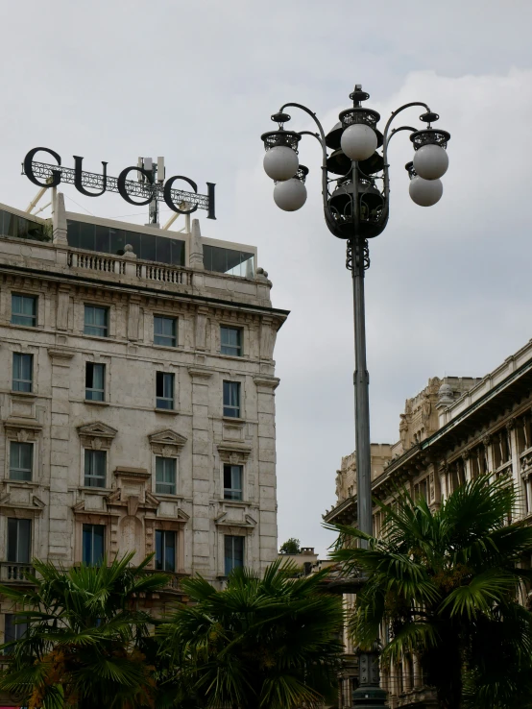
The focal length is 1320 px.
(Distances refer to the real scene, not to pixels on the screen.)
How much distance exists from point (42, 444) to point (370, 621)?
36991mm

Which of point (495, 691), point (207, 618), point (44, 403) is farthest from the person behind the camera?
point (44, 403)

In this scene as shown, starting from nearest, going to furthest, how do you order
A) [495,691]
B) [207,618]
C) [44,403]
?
[495,691]
[207,618]
[44,403]

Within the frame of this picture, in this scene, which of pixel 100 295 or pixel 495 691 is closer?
pixel 495 691

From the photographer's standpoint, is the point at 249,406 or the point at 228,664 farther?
the point at 249,406

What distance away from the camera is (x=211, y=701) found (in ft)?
83.1

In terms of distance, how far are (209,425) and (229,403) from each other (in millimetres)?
1699

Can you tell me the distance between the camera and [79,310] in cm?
5978

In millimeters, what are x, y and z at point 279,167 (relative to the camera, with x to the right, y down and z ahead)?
(232, -3107, 22016)

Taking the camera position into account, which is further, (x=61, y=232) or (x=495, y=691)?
(x=61, y=232)

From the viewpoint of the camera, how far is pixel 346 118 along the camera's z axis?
22.5m

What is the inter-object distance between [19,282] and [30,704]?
3330cm

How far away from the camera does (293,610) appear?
990 inches

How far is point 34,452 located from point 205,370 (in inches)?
370

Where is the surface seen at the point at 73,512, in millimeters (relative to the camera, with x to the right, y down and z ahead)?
(-8238, 6759, 56625)

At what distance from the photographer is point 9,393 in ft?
187

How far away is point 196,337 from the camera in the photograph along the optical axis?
204 ft

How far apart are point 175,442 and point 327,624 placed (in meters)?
35.3

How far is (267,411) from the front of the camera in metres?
62.7

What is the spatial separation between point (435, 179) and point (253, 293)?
4227 cm

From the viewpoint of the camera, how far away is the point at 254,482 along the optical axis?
61.2 m

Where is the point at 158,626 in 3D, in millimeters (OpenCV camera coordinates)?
(-2286, 5811, 28250)

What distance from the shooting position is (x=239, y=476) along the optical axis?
61.2 meters
